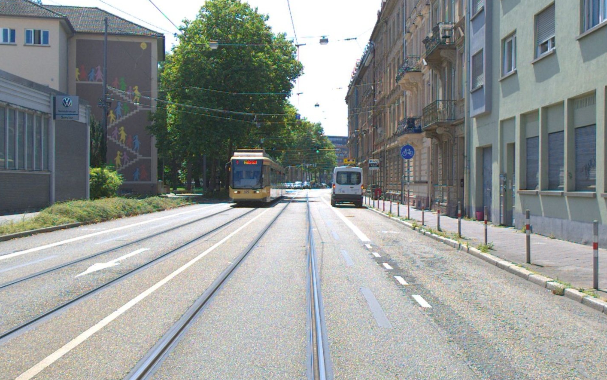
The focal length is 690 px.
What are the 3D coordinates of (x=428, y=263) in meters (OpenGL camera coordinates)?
(2.51, -1.41, -13.86)

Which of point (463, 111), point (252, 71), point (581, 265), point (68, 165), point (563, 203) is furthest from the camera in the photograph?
point (252, 71)

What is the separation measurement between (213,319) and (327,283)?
9.93 feet

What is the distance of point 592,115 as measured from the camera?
16832 mm

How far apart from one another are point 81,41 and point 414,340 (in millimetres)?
60662

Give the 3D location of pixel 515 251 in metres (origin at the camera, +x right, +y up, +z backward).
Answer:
(4.69, -1.30, -15.24)

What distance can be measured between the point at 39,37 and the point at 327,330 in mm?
57433

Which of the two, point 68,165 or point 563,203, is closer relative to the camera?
point 563,203

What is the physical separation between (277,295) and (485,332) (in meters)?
3.21

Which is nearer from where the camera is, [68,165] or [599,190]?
[599,190]

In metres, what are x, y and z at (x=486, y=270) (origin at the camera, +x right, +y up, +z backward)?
(3.47, -1.44, -13.06)

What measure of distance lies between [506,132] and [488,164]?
3.03 metres

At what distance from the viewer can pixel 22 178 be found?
107 feet

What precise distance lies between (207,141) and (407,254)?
42422 millimetres

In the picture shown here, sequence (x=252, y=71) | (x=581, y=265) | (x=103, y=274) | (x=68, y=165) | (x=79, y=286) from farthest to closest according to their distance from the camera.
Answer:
1. (x=252, y=71)
2. (x=68, y=165)
3. (x=581, y=265)
4. (x=103, y=274)
5. (x=79, y=286)

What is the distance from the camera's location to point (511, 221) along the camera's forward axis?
78.0 ft

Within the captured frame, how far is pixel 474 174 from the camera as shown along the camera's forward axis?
2803cm

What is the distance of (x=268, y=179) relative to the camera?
45.1 m

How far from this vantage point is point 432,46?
108 ft

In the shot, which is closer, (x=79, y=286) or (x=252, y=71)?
(x=79, y=286)

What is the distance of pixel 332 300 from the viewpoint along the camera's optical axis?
9.28 metres

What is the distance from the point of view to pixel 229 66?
5892 centimetres

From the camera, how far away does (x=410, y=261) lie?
14.3 metres
